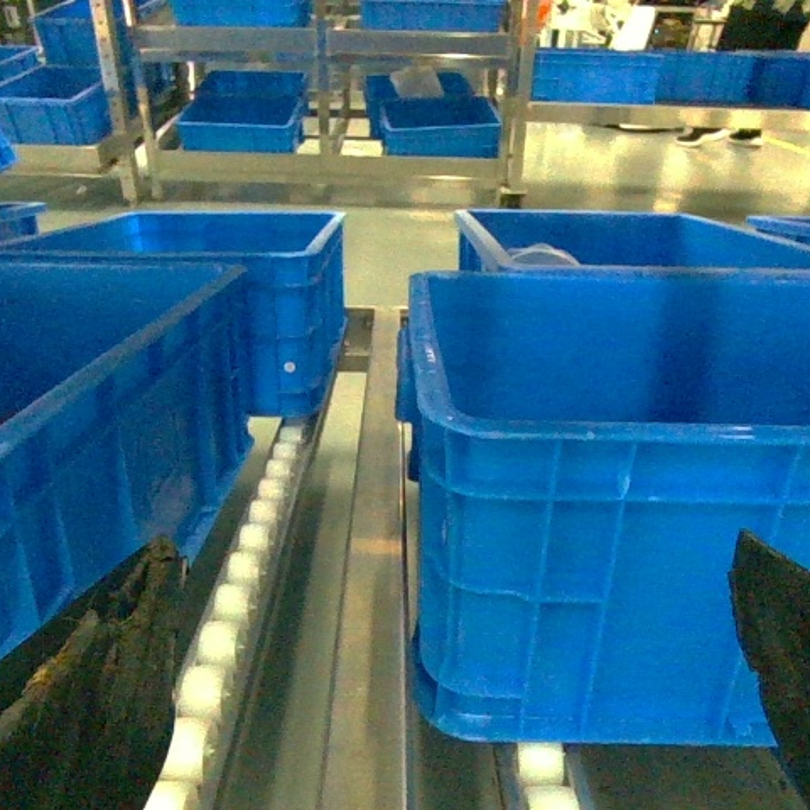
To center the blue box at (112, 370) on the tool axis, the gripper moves 146 mm left and 75 mm down.
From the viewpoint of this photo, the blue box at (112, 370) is 327 mm away.
